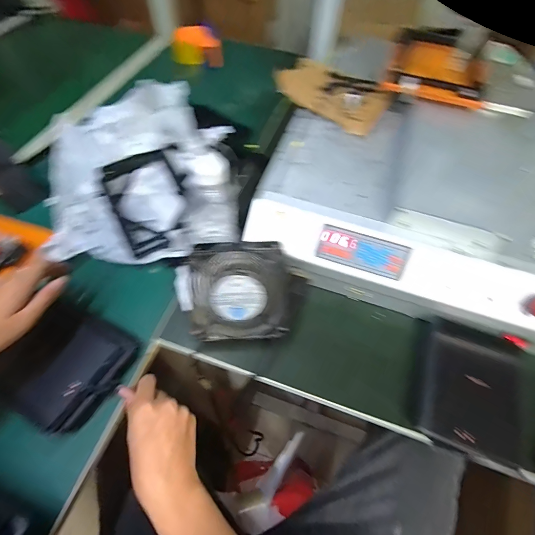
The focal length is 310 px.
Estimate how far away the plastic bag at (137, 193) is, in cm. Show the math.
Endpoints: (49, 171), (230, 171)
Actual span ≈ 29.6 cm
Apparent span = 230 − 49 = 181 px
Depth = focal length × actual span ÷ apparent span = 310 × 29.6 ÷ 181 = 50.7 cm
